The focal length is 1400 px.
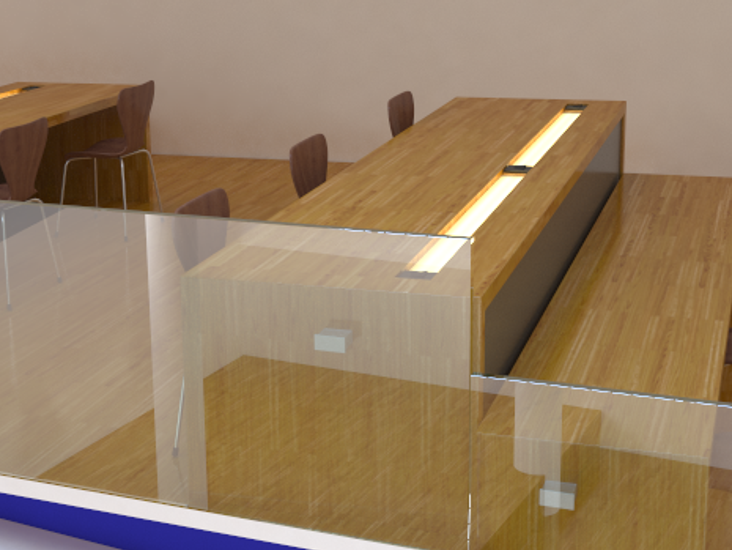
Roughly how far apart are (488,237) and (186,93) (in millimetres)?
4803

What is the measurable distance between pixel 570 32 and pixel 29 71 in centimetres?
335

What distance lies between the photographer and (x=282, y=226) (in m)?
3.29

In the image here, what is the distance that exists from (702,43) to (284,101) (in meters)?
2.36

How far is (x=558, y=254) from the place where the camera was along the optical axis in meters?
4.56

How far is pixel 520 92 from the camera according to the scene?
25.5ft

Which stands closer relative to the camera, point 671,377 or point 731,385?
point 671,377

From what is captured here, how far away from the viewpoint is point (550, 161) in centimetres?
489

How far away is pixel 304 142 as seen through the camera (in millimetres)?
4837

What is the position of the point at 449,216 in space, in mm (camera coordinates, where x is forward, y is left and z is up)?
(4087, -240, 170)

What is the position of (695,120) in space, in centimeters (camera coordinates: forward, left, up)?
(756, -174, 82)

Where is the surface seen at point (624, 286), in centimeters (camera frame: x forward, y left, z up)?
(451, -81, -3)

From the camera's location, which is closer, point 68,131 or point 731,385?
point 731,385

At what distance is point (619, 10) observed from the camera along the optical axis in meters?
7.52

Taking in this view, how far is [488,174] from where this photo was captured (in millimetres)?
4689

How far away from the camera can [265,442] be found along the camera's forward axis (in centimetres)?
345

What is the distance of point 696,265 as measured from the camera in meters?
4.75

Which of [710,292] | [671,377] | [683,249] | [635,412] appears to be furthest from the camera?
[683,249]

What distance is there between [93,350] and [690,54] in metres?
4.79

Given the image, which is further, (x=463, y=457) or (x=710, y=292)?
(x=710, y=292)

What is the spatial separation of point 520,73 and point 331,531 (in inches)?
186

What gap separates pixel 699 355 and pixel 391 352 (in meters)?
1.02

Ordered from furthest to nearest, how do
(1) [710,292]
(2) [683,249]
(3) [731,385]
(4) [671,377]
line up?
(3) [731,385] > (2) [683,249] > (1) [710,292] > (4) [671,377]
